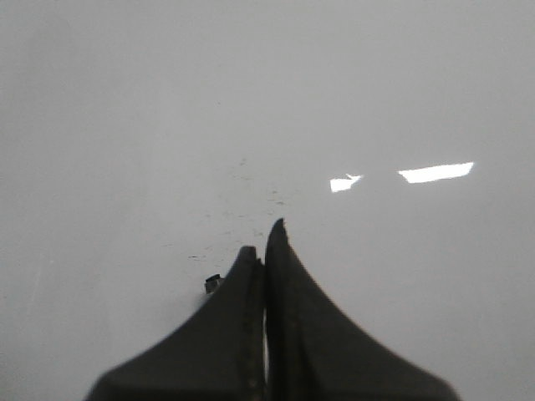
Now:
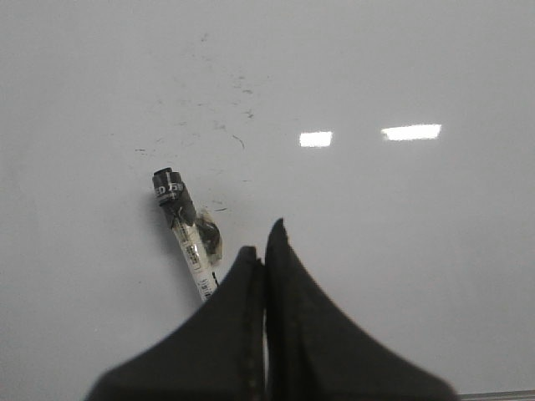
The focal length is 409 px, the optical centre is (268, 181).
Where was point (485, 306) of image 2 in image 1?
[506, 387]
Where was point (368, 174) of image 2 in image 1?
[389, 269]
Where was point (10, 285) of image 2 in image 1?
[88, 379]
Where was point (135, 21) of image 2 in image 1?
[186, 151]
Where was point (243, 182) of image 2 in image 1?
hidden
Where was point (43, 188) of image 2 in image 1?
[115, 293]
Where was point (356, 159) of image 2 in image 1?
[377, 257]
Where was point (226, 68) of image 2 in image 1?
[261, 185]
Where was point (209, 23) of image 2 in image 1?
[245, 149]
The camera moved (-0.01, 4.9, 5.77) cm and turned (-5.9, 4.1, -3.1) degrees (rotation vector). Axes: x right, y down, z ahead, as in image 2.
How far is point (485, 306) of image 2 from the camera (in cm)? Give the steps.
Match in image 1: (506, 387)
Lens distortion: small
Without the rotation = (506, 387) rotated by (5.9, -4.1, 3.1) degrees = (450, 341)
Disparity in x = 450 - 485 = -35 px
Pixels from centre = 450 - 268 = 182 px
Depth = (focal length * move right - pixels from centre * move ahead) / disparity = (409 * (-0.01) - 182 * 5.77) / (-35) = (-4.09 - 1050.14) / (-35) = -1054.23 / (-35) = 30.1 cm
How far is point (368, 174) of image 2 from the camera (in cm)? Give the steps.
Match in image 1: (389, 269)
Lens distortion: small
Without the rotation = (389, 269) rotated by (5.9, -4.1, 3.1) degrees = (352, 230)
Disparity in y = 230 - 174 = 56 px
Pixels from centre = 230 - 181 = 49 px
Depth = (focal length * move down - pixels from centre * move ahead) / disparity = (409 * 4.9 - 49 * 5.77) / 56 = (2004.1 - 282.73) / 56 = 1721.37 / 56 = 30.7 cm
